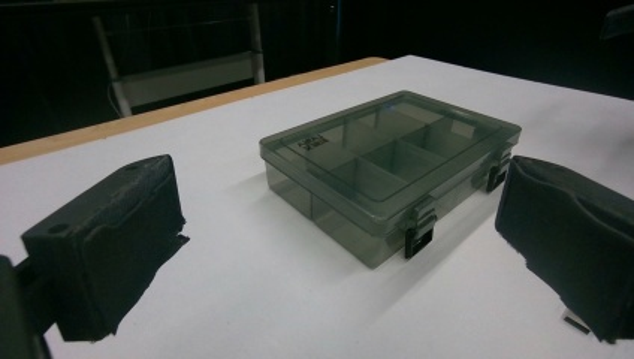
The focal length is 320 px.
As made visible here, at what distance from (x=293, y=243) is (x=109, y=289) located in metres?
0.18

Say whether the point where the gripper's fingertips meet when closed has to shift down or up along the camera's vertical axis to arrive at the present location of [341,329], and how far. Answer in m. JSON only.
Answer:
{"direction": "down", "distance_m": 0.077}

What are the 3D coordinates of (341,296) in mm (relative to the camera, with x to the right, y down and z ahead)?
(16, 72, 196)

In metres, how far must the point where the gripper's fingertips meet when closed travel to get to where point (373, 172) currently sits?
0.12

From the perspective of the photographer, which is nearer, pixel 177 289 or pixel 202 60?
pixel 177 289

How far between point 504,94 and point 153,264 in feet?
1.84

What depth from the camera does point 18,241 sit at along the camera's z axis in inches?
9.15

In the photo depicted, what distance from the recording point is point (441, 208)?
0.24 metres

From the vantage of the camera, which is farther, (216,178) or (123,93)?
(123,93)

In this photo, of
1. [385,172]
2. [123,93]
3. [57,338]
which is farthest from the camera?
[123,93]

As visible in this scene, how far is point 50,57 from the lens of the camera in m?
1.28

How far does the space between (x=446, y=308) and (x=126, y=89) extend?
1662mm

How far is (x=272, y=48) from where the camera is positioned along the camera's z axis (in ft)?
5.64

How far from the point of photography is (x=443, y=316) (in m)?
0.18

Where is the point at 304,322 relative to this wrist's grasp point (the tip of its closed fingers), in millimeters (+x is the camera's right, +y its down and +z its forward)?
(-17, 74, 69)

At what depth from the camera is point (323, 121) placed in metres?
0.30

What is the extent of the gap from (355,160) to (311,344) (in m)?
0.13

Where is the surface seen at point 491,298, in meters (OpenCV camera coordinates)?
(0.106, 0.072, 0.195)

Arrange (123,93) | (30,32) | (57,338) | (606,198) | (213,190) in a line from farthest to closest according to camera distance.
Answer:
(123,93)
(30,32)
(213,190)
(57,338)
(606,198)

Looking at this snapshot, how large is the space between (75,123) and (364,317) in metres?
1.69

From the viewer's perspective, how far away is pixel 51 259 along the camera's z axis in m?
0.06

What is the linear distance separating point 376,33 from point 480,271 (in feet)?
4.62

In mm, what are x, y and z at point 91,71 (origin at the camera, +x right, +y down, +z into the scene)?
(-950, -458, 1364)

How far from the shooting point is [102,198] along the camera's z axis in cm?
6.5

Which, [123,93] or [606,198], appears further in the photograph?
[123,93]

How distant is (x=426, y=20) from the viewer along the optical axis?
108.7 cm

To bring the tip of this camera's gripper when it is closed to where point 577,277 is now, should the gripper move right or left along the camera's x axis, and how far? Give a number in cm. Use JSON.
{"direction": "right", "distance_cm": 4.2}
